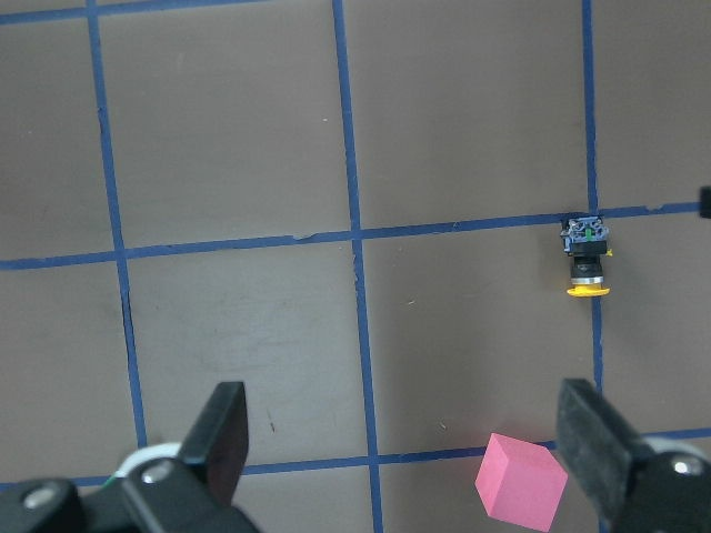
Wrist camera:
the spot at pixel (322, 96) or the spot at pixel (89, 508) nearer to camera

the spot at pixel (89, 508)

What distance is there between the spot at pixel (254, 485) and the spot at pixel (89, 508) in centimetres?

roughly 49.2 cm

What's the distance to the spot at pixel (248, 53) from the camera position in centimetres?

roughly 50.2 cm

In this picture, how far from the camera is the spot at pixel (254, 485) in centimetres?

roughly 54.8 cm

